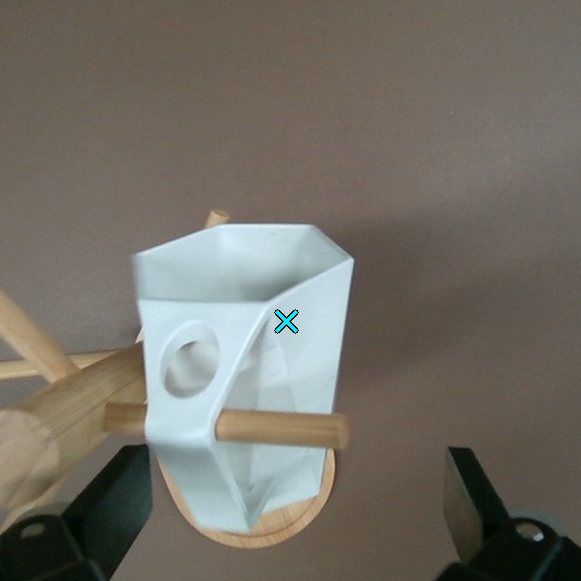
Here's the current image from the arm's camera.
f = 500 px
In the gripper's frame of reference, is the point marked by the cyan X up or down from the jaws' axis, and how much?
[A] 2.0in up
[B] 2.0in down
A
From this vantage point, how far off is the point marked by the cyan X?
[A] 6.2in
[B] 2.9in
A
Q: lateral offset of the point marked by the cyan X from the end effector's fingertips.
0.1in left
